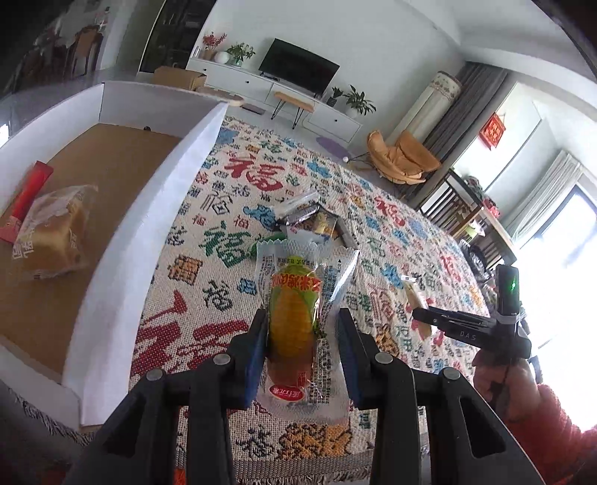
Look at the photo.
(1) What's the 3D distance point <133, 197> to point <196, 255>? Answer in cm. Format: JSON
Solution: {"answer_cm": 13.4}
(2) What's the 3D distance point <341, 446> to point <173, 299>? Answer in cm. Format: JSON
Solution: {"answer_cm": 23.6}
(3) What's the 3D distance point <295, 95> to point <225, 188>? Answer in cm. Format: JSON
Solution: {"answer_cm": 260.7}
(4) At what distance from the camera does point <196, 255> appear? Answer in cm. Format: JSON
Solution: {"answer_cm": 25.2}
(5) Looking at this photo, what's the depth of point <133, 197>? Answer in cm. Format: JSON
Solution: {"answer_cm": 24.6}
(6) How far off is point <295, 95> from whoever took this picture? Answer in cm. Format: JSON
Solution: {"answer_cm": 223.3}
